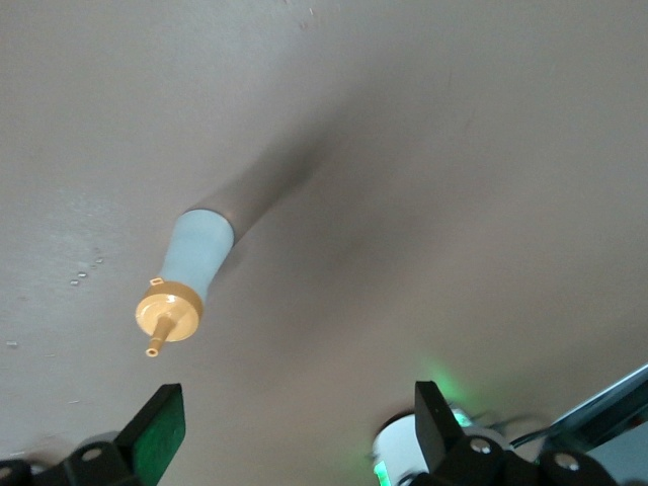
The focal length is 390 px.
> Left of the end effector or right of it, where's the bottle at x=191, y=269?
Left
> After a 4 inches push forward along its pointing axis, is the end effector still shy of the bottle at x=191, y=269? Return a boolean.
True
